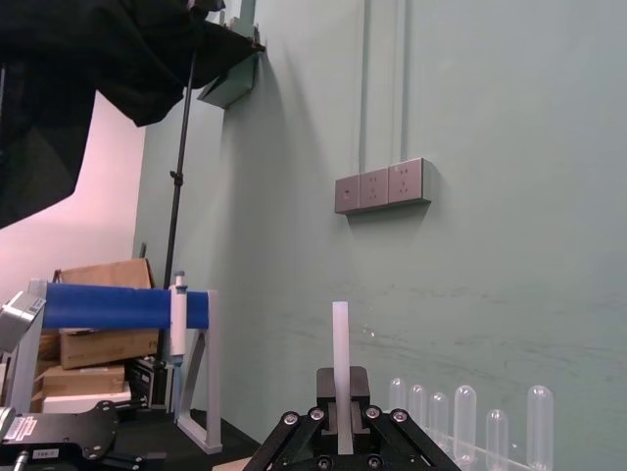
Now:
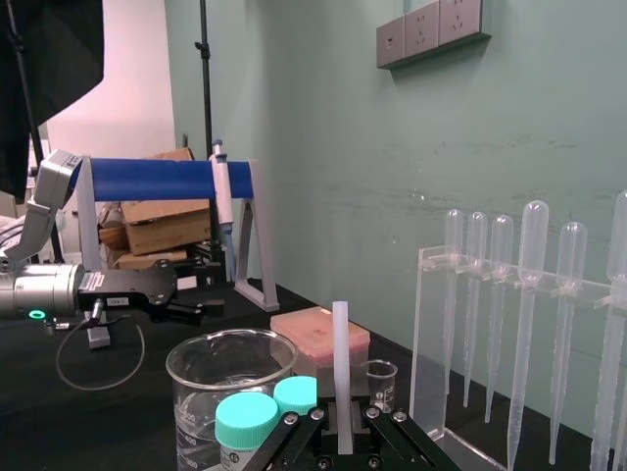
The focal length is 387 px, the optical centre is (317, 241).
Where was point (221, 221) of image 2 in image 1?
[173, 352]
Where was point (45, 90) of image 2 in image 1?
[11, 199]
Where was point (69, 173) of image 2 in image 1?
[29, 318]
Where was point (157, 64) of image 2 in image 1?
[128, 176]
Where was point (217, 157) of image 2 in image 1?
[178, 288]
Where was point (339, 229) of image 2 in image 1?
[290, 357]
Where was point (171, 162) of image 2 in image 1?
[131, 290]
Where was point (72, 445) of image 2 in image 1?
out of view
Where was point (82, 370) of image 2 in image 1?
out of view
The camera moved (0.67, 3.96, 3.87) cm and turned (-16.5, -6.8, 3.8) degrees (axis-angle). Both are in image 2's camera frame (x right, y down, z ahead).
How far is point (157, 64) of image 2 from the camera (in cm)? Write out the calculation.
Same point in image 1: (128, 176)
Lens distortion: small
With the camera's turn undone = (128, 176) rotated by (16.5, 6.8, -3.8) degrees = (161, 71)
Parallax in y = 71 − 64 = 7 px, too small to triangulate
Depth ≈ 233.6 cm
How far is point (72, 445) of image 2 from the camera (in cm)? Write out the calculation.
Same point in image 1: out of view, so can't triangulate
Depth ≈ 35.4 cm
